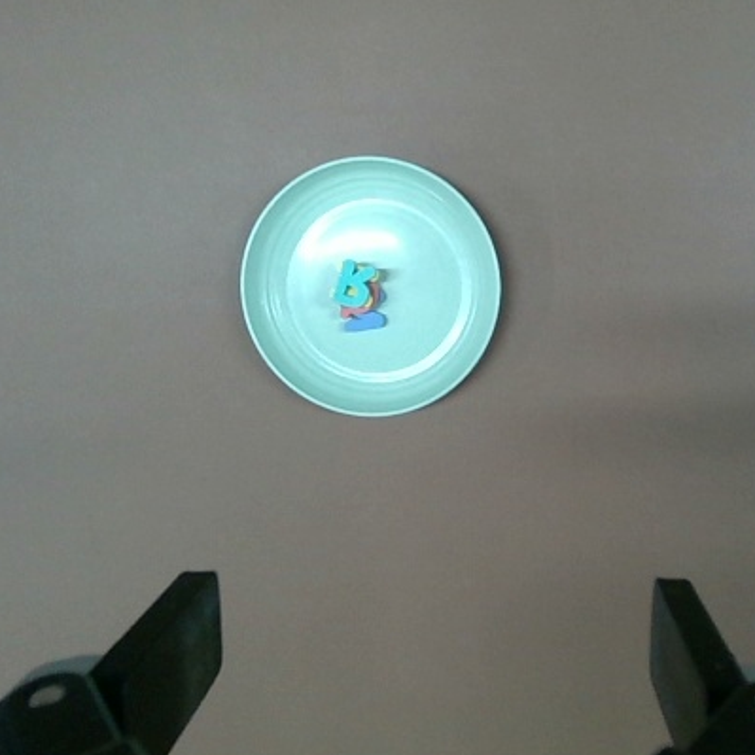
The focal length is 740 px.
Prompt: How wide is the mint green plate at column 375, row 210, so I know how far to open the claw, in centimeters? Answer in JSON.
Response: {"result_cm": 20}

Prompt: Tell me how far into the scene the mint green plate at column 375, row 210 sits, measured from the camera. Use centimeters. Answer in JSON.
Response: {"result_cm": 58}

